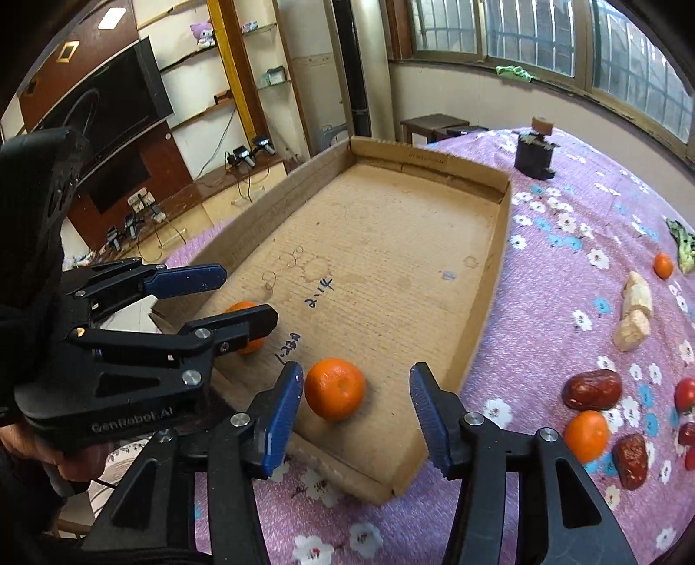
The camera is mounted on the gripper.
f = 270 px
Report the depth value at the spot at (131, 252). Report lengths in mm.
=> 1233 mm
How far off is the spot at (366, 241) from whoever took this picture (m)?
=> 0.226 m
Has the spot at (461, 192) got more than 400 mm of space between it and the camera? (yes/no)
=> no
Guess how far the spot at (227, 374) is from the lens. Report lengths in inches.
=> 6.5 in
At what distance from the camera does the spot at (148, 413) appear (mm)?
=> 63 mm
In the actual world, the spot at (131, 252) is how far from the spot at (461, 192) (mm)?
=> 1814 mm
